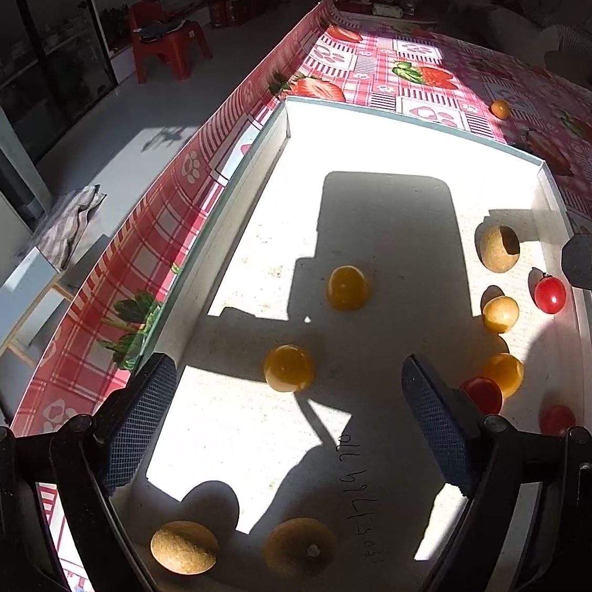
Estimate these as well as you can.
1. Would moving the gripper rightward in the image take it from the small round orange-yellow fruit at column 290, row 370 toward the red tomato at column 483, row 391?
Yes
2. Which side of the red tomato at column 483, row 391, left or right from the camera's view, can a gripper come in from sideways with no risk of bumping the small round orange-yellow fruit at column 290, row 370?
Right
